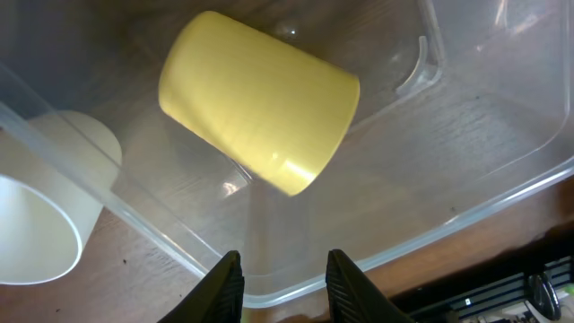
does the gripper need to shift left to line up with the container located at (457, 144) No.
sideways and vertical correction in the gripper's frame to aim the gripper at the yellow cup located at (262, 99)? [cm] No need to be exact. Left 1 cm, up 4 cm.
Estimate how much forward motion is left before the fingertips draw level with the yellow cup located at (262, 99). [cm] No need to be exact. 5 cm.
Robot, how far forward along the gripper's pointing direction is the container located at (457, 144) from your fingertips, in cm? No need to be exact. 14 cm.
